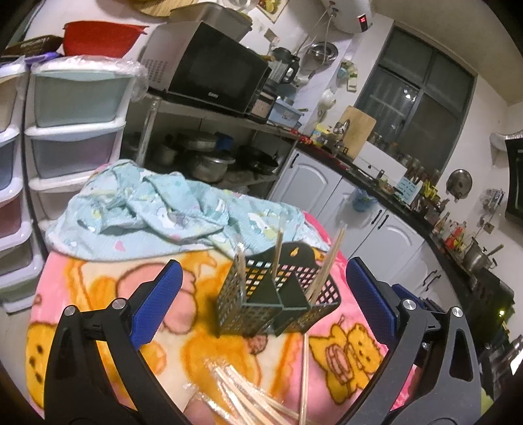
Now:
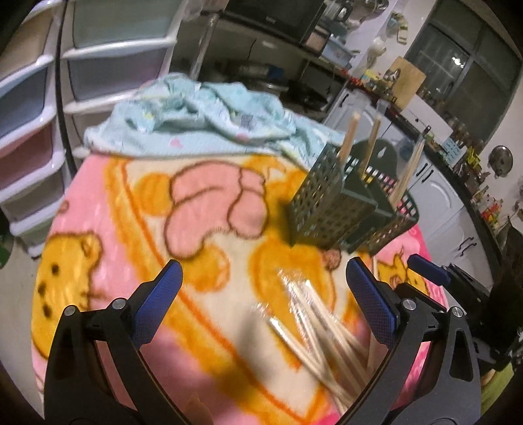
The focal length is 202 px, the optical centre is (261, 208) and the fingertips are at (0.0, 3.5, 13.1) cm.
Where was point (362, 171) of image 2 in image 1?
[274, 273]
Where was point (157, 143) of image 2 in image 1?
[104, 246]
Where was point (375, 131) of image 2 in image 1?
[279, 240]
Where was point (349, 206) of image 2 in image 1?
[256, 311]
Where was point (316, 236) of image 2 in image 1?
[237, 329]
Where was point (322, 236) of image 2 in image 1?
[243, 329]
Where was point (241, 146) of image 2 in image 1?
[175, 246]
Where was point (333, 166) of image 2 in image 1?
[237, 281]
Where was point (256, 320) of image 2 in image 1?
[189, 395]
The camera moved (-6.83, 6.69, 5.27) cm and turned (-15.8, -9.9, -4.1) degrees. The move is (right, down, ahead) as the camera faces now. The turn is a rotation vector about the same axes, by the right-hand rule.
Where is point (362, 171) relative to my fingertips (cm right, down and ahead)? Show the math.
Same point in image 1: (274, 273)
Lens distortion: too large to triangulate
Estimated depth ≈ 23.8 cm
Right of the camera ≈ 13.3 cm
Down from the camera ≈ -4.8 cm
Offset = (right, down, depth) - fingertips = (13.3, -4.8, 23.8) - (0.0, 3.5, 13.1) = (13.3, -8.3, 10.7) cm
Between the fingers? no
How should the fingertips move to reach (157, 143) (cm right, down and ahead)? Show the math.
Same point in image 1: (104, 246)
Lens distortion: too large to triangulate
Estimated depth ≈ 27.0 cm
Right of the camera ≈ -16.0 cm
Down from the camera ≈ -9.9 cm
Offset = (right, down, depth) - fingertips = (-16.0, -9.9, 27.0) - (0.0, 3.5, 13.1) = (-16.0, -13.4, 13.9) cm
Between the fingers? no
